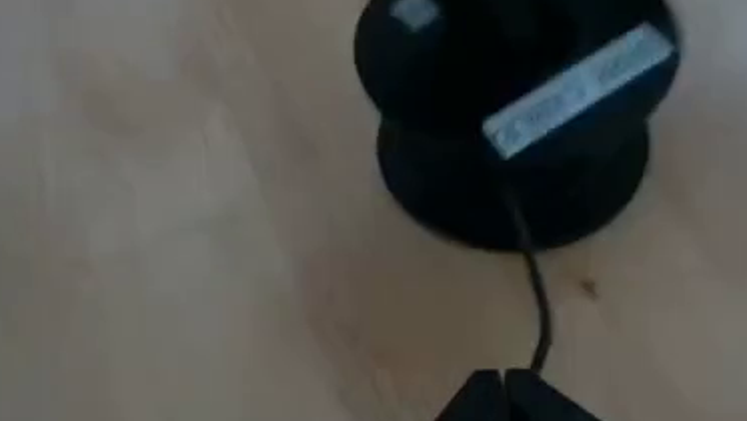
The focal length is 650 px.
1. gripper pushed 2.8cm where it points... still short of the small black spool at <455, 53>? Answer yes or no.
yes
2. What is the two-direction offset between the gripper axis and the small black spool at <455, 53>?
0.8cm to the left; 5.3cm up
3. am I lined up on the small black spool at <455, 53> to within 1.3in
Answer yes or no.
no
